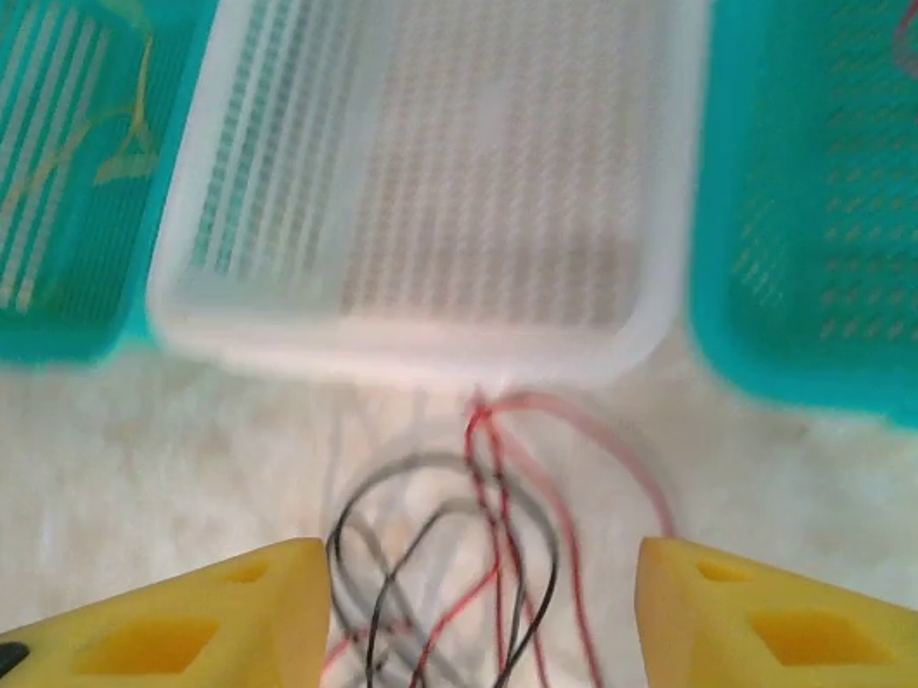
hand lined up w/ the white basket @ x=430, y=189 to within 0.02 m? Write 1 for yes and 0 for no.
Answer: 0
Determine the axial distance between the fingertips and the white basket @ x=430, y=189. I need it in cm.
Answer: ~33.6 cm
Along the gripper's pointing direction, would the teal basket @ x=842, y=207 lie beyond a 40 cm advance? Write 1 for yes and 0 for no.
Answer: 0
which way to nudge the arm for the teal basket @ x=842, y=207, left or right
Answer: Right
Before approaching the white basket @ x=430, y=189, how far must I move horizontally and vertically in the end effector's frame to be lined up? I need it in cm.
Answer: Left: 2.8 cm, down: 4.0 cm
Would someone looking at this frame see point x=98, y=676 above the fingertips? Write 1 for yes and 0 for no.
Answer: 0
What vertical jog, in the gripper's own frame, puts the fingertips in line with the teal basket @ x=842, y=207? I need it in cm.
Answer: Down: 2.1 cm
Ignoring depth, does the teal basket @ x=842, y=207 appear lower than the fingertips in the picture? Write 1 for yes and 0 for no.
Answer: 0
